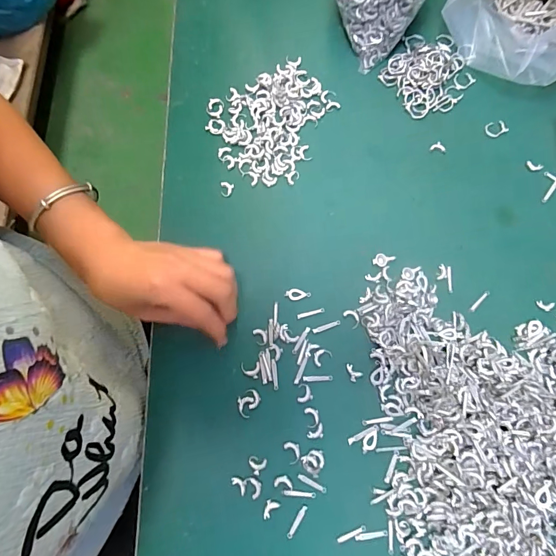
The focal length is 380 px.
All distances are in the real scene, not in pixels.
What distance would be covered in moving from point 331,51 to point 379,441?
0.359 metres

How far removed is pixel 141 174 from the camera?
1158mm

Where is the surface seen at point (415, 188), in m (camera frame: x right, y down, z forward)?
(0.125, -0.084, 0.347)

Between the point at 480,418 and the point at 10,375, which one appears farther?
the point at 480,418

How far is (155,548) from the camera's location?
30.3 cm

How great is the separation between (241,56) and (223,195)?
0.153m

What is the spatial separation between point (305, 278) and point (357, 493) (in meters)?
0.168

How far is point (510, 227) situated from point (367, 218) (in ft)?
0.415

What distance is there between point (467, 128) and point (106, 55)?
4.149 ft

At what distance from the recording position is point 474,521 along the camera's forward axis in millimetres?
299

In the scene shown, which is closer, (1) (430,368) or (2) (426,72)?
(1) (430,368)

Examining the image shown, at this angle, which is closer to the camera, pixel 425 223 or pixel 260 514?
pixel 260 514

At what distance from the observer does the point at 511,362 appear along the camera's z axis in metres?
0.317

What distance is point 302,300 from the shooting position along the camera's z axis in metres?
0.330

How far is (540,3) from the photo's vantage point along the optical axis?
0.354m

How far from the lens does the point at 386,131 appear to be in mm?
354

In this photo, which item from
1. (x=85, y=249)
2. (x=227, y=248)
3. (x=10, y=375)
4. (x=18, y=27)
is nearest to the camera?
(x=10, y=375)

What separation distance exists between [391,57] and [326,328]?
0.270 meters

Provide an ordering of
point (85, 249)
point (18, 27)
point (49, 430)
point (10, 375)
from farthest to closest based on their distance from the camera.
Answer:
point (18, 27) > point (85, 249) > point (49, 430) > point (10, 375)

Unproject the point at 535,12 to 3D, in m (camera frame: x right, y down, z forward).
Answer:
(0.250, -0.260, 0.356)

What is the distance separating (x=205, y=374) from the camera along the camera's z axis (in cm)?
32.1

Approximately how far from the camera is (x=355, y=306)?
32.9cm

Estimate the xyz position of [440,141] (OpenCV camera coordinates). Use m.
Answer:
(0.152, -0.130, 0.352)
